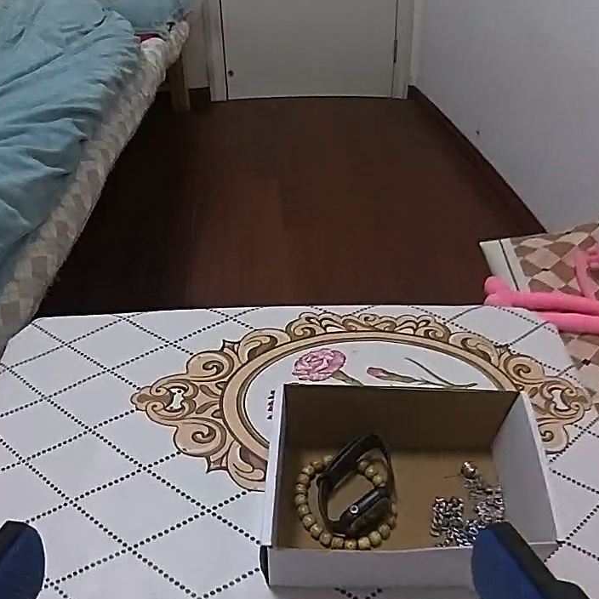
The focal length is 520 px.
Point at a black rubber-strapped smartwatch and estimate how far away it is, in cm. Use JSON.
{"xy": [367, 510], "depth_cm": 32.8}
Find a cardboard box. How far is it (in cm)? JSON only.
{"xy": [432, 430], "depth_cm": 37.5}
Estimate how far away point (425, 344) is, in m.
0.472
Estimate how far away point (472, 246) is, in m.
1.361
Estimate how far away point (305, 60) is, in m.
2.064
